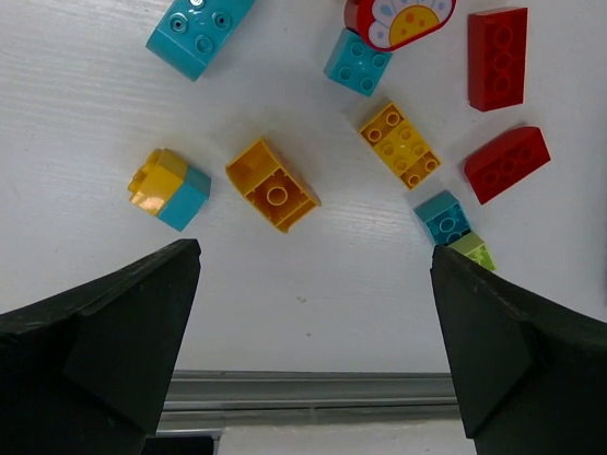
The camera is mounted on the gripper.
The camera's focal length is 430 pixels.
Operator: If a level laser beam moves upward across the image from its bottom, which of the cyan brick at (212, 3) or the yellow brick at (159, 178) does it cross first?
Robot: the yellow brick
Operator: A stop to keep the cyan brick at (212, 3) from being dragged toward the gripper should go on which side of the cyan brick at (212, 3), right or left, in the camera's view?
Robot: right
